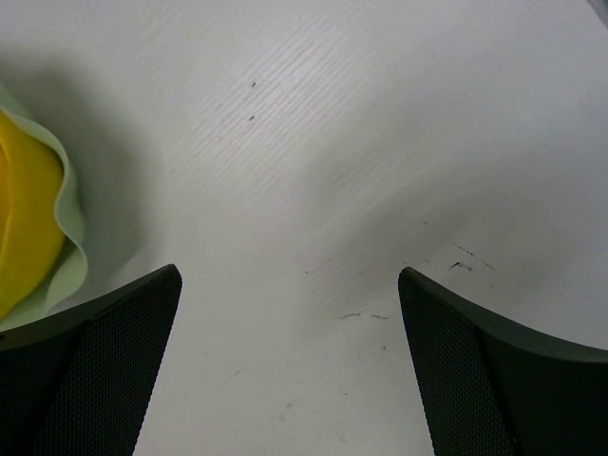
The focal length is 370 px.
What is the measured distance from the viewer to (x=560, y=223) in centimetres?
23.3

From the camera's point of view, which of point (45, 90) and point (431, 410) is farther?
point (45, 90)

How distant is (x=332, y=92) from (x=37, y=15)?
221 mm

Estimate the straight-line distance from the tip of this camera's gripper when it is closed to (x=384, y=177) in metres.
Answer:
0.127

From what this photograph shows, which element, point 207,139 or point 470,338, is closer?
point 470,338

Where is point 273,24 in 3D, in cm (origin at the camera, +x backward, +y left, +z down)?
(-23.6, 2.0, -13.4)

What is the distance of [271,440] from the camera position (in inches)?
12.83

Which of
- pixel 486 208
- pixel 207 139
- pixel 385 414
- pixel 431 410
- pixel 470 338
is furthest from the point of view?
pixel 385 414

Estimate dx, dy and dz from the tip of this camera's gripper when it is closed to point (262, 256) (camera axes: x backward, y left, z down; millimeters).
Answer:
(-131, 25, 1)

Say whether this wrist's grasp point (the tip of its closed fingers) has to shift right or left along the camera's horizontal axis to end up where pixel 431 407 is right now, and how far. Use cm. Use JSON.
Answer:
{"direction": "right", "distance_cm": 4.5}

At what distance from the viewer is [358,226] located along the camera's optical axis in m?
0.260

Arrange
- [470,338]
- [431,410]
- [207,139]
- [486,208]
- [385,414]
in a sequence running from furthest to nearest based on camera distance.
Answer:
[385,414], [207,139], [486,208], [431,410], [470,338]

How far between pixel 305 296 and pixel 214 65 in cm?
17.6

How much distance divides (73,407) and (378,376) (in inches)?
9.59

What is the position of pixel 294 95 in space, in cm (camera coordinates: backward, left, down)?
(-24.5, 0.7, -9.1)

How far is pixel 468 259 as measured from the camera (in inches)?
9.87

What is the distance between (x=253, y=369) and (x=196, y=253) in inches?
4.24

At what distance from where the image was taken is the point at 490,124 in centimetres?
22.7

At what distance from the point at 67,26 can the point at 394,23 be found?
22.7 centimetres

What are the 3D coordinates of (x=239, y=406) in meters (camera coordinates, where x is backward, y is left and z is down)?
(-0.322, 0.056, 0.150)

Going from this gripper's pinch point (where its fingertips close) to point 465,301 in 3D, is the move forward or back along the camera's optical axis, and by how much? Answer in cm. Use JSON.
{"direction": "back", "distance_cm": 4.3}

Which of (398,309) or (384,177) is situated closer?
(384,177)

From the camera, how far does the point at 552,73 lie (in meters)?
0.213

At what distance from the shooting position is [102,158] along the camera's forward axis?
28.5 cm

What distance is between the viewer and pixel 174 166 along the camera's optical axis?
0.275m

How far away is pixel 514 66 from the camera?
8.49 inches

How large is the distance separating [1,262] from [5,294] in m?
0.031
